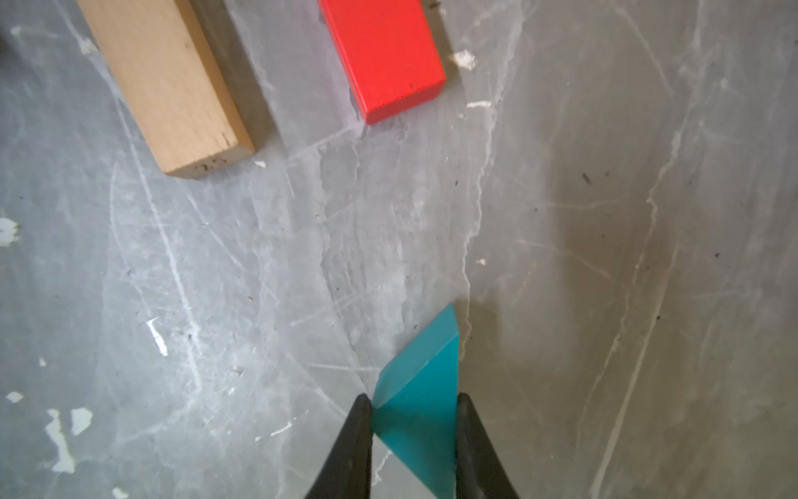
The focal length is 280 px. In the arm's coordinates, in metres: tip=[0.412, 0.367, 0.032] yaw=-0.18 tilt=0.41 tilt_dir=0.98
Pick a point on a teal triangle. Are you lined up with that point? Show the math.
Teal triangle: at (414, 402)
Spot straight below the gripper: (393, 374)
Error right in the image: about 0.001 m
Error up in the image: about 0.009 m (measured parallel to the ground, though from here the point appears below the landing spot)
Image right, in the arm's axes = (cos(yaw), sin(yaw)) = (cos(-0.18), sin(-0.18)) = (0.984, -0.179)
Image up, in the arm's axes = (-sin(yaw), cos(yaw)) = (0.179, 0.984)
Move = error right * image right + error up * image up = 0.001 * (0.984, -0.179) + 0.009 * (0.179, 0.984) = (0.003, 0.009) m
Target = tip + move = (0.412, 0.367) + (0.003, 0.009) = (0.415, 0.376) m
Length of the move = sqrt(0.003^2 + 0.009^2) = 0.009 m
Lined up (within 0.02 m)? 0.009 < 0.02, so yes
